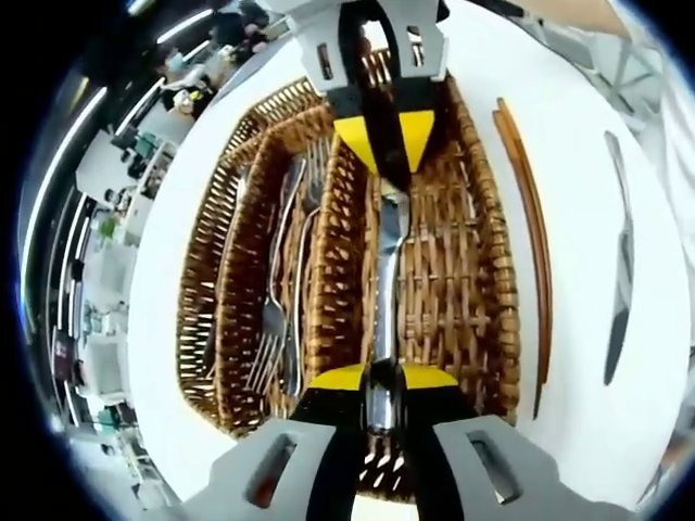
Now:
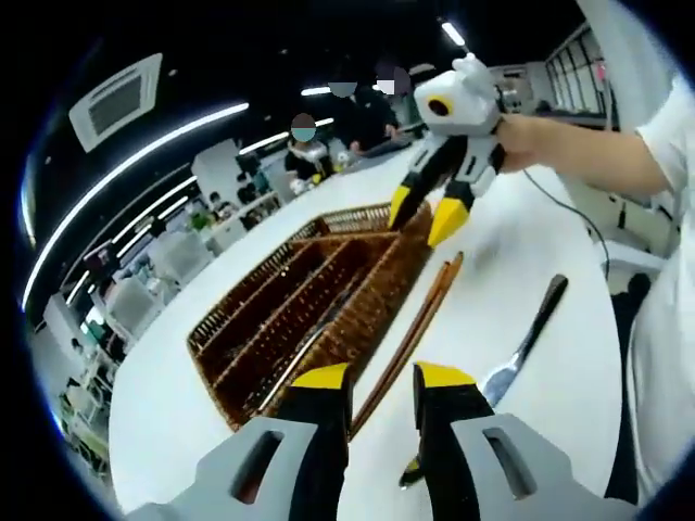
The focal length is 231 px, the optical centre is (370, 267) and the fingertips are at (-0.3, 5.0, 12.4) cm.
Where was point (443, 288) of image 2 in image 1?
[518, 141]
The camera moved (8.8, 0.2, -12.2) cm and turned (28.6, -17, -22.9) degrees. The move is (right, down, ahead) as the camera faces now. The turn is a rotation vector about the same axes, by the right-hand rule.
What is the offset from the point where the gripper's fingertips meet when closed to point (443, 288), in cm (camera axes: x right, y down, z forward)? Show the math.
In image 1: (518, 141)
Lens distortion: too large to triangulate
Estimated depth ≈ 22.5 cm
Right of the camera ≈ 7.4 cm
Down from the camera ≈ 2.1 cm
Offset = (right, down, depth) − fingertips = (7.4, 2.1, 22.5) − (-0.3, 5.0, 12.4) = (7.7, -2.9, 10.1) cm
Would the fingertips close on that exact spot? no
